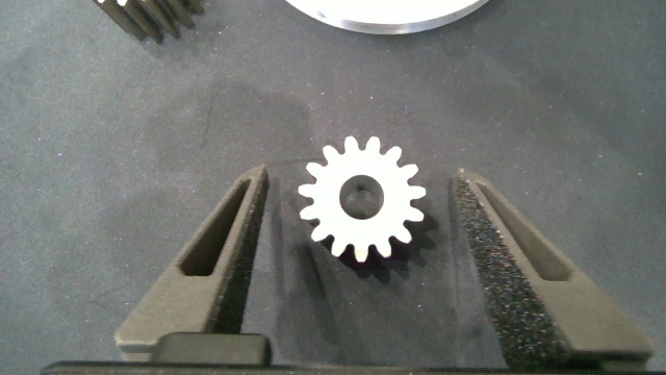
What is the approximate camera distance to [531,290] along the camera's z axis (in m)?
0.075

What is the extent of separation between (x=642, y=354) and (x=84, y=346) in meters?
0.169

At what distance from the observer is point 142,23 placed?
0.138 meters

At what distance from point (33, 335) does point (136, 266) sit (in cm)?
4.6

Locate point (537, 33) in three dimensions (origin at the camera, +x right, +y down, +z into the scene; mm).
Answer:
(89, -67, 146)

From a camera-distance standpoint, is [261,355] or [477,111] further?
[477,111]

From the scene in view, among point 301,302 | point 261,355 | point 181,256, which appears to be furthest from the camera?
point 301,302

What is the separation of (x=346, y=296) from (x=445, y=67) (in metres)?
0.104

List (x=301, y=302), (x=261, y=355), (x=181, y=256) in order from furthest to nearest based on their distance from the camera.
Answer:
(x=301, y=302) → (x=181, y=256) → (x=261, y=355)

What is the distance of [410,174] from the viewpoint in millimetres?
109

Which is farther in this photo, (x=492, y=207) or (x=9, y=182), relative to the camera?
(x=9, y=182)

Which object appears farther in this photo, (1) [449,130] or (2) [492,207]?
(1) [449,130]

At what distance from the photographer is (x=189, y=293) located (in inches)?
2.82

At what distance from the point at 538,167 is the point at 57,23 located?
218mm

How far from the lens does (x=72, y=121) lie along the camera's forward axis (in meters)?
0.143

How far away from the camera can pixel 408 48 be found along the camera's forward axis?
5.73 inches

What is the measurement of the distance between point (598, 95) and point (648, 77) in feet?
0.074

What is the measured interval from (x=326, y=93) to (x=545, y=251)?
0.323ft

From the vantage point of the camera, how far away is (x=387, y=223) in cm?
10.6

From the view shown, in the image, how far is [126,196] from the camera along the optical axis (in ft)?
0.451

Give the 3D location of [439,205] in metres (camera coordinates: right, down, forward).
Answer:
(0.043, 0.007, 0.135)

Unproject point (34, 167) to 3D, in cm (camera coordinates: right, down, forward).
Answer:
(-12.5, -0.8, 14.0)

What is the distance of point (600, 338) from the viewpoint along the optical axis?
0.065 metres
